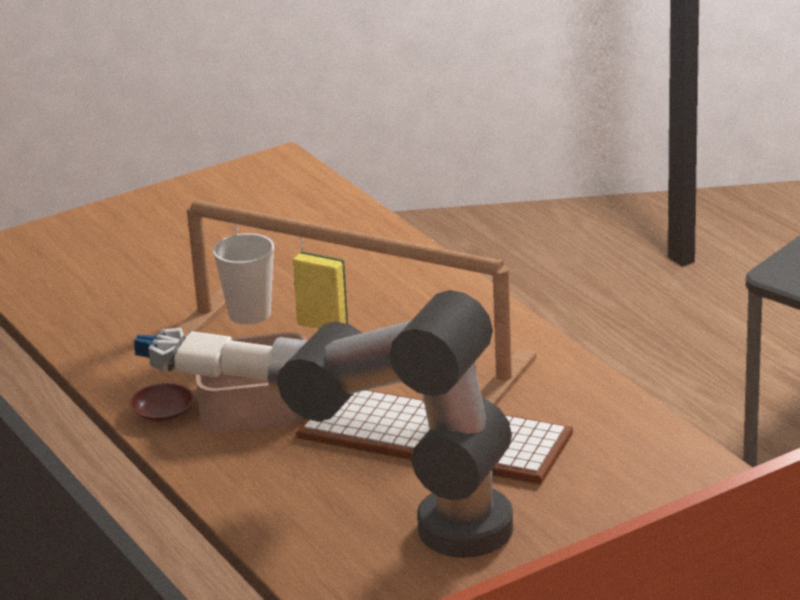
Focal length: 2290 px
### From where this photo was taken, how far away is the bowl @ x=162, y=401 in m? Roughly is fine. Tell me briefly.
It's 3.3 metres away.

### distance camera the cup @ x=246, y=276
Give it in m. Roughly is fine. Tell me briefly.
3.3 metres or so.

### If I drew a straight line from the sponge @ x=319, y=290 to the cup @ x=246, y=276, how long would it be in m? Roughly is fine. Tell me briefly.
0.1 metres or so.

### How far does the camera sit from the sponge @ x=319, y=290 in m? Roughly is fine. Tell me briefly.
Roughly 3.3 metres.

